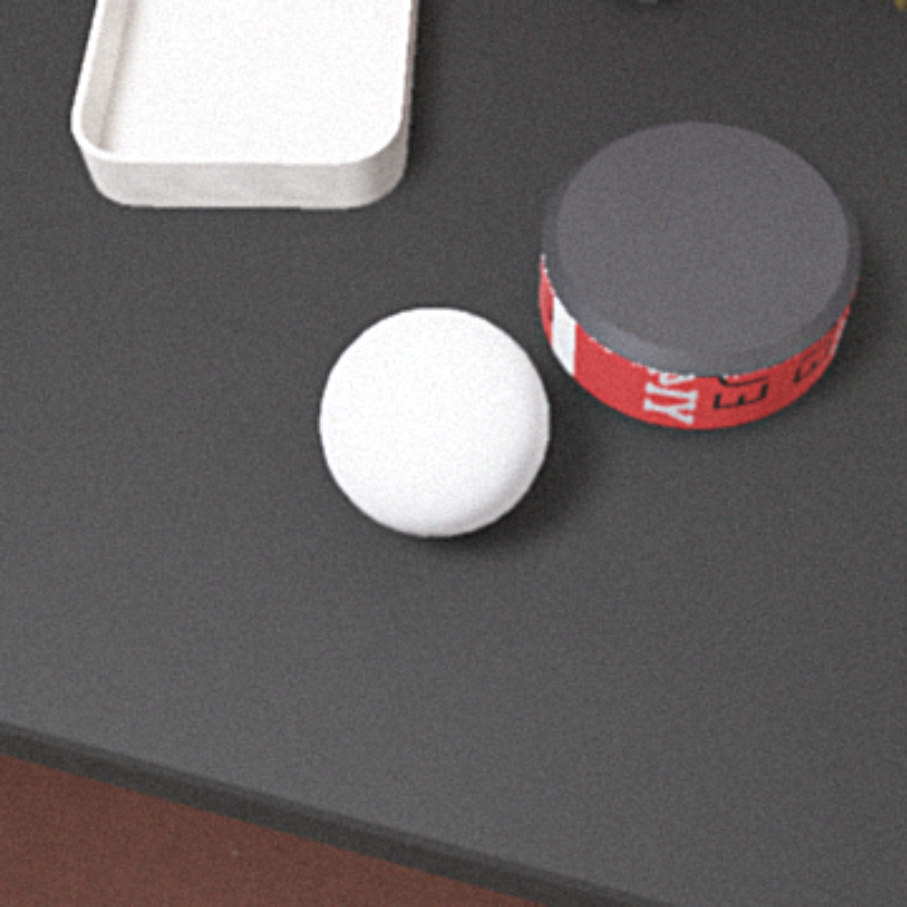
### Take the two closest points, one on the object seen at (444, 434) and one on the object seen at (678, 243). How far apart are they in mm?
approximately 18 millimeters

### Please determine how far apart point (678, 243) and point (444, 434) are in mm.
approximately 91 millimeters

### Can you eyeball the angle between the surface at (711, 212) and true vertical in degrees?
approximately 90°

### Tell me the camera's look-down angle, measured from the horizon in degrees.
approximately 60°

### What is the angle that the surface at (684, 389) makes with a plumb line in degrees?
approximately 0°

